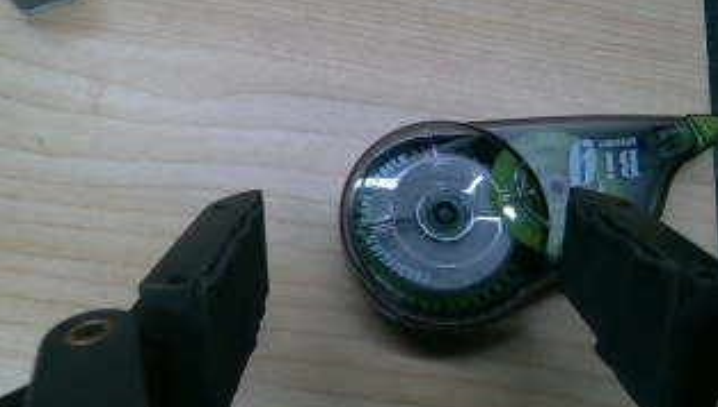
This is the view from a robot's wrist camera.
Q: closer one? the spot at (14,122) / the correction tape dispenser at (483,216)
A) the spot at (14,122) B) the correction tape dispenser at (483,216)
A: B)
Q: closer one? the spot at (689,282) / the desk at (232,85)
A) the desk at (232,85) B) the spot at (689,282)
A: B)
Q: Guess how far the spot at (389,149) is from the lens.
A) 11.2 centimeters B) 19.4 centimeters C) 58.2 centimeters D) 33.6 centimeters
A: A)
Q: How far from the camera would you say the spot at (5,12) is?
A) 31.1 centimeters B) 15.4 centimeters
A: B)
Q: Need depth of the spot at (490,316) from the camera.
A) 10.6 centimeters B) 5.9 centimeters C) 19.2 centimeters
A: A)
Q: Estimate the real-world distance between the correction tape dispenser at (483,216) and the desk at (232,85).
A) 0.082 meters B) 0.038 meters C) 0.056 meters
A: A)
